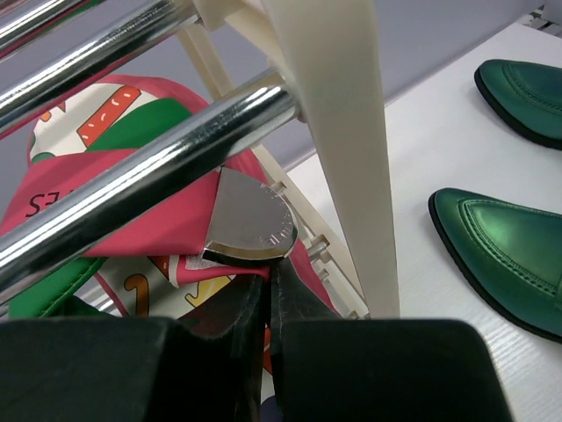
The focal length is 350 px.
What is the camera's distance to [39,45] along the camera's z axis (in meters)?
0.30

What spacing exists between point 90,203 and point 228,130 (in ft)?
0.10

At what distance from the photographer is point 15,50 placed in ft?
0.43

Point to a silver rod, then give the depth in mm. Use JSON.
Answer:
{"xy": [159, 188], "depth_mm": 67}

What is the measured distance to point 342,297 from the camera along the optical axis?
380 millimetres

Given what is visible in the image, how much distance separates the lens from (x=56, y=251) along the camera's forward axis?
67 mm

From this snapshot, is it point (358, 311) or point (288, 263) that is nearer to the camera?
point (288, 263)

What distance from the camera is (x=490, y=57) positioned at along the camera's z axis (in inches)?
20.70

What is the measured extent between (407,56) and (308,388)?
566 millimetres

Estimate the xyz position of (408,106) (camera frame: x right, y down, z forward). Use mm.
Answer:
(192, -162, 525)

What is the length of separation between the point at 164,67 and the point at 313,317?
348 mm

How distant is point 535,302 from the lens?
303 mm

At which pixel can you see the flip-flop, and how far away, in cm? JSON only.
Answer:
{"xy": [170, 218], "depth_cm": 11.3}

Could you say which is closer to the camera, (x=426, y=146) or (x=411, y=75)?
(x=426, y=146)

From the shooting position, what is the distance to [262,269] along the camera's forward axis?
116 millimetres

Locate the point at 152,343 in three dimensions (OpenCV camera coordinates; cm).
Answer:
(-1.2, 1.2, 3.3)

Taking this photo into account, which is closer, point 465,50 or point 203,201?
point 203,201

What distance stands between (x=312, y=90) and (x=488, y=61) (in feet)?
1.67

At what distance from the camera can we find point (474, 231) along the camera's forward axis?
34.3 centimetres
